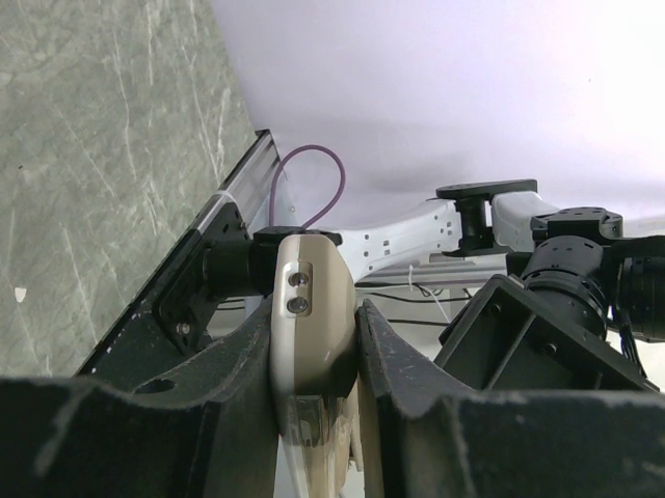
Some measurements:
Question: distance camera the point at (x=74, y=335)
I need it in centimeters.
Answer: I'd estimate 33.6 centimeters.

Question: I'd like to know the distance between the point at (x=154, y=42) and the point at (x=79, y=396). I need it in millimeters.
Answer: roughly 501 millimeters

